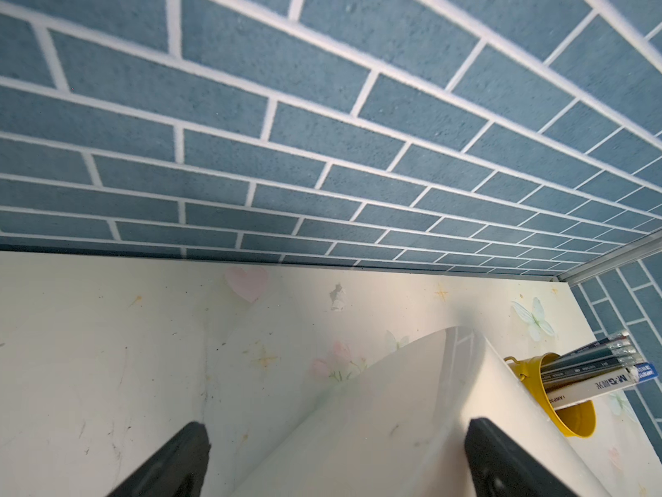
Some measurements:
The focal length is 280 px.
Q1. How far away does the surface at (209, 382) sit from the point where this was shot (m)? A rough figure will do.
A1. About 0.29 m.

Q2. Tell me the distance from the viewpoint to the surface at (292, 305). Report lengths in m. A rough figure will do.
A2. About 0.36 m.

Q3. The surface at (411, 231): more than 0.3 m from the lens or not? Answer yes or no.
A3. Yes.

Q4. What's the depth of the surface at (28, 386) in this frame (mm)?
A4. About 238 mm.

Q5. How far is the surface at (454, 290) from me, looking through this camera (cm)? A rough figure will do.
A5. About 51 cm.

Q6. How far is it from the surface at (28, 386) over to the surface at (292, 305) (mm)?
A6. About 247 mm.

